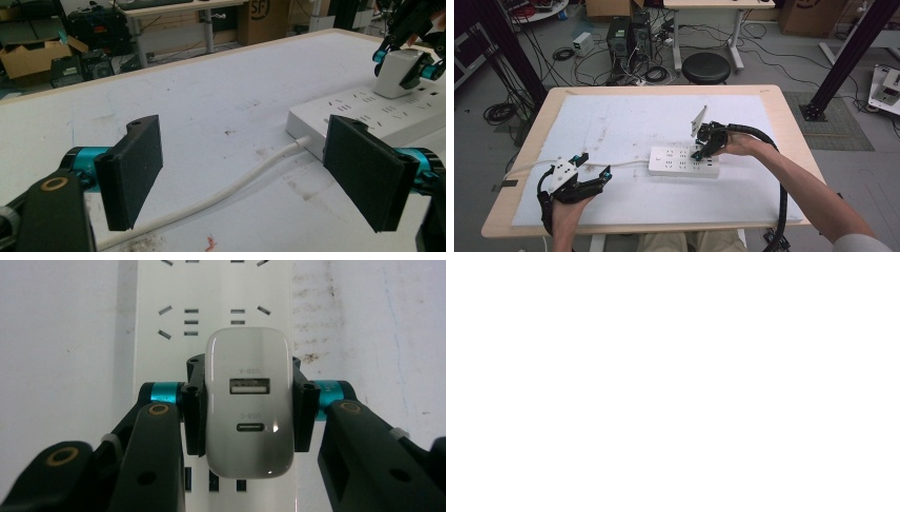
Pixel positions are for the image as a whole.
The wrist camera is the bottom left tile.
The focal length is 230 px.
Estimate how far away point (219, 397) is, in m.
0.090
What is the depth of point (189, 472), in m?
0.117
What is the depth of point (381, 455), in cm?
5.6
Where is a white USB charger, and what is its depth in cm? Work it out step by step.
Pixel: (248, 418)
Opposite edges: (250, 328), (250, 479)
Apparent span = 479 - 328 = 151 px
Actual span ≈ 6.0 cm
Depth = focal length * actual span / apparent span = 230 * 6.0 / 151 = 9.1 cm
